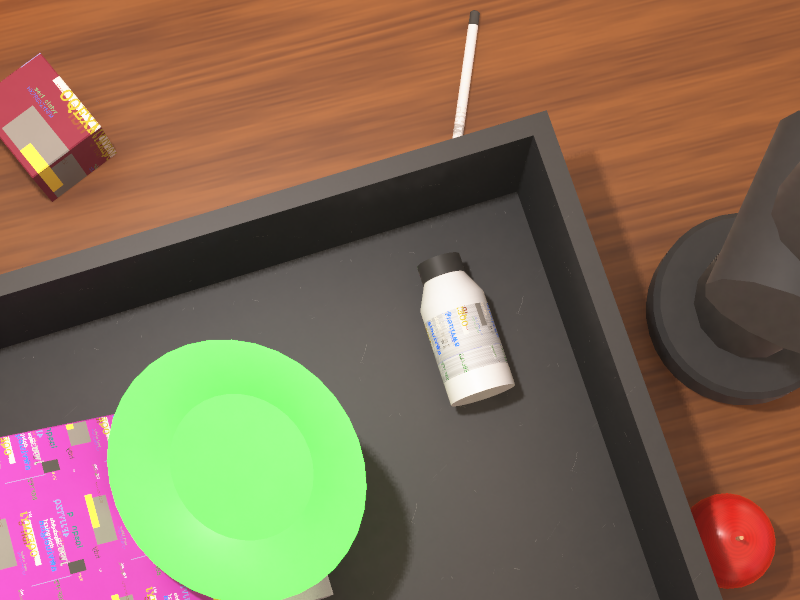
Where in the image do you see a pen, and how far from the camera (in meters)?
(466, 74), 0.975 meters

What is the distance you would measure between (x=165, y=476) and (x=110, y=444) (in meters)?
0.038

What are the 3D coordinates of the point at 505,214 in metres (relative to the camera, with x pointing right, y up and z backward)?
(0.073, 0.059, -0.957)

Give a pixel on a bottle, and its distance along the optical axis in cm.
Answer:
(462, 332), 89.4 cm

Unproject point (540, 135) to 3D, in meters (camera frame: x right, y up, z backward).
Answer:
(0.086, 0.101, -0.847)

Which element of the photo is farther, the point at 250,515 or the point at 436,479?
the point at 436,479

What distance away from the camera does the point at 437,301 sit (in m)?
0.901

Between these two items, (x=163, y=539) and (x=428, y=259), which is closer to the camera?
(x=163, y=539)

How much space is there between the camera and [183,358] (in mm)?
806

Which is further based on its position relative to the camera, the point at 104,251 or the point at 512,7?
the point at 512,7

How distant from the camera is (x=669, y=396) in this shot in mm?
933

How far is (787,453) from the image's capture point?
925 millimetres

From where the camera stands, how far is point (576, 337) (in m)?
0.909

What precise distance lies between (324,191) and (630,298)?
0.789 ft

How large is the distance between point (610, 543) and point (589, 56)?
0.343 m

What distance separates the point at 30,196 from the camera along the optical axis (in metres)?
0.962

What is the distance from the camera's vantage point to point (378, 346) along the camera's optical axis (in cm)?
93.7

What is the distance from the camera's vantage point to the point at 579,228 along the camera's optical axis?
83.4 centimetres

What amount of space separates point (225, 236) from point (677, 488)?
31.0cm
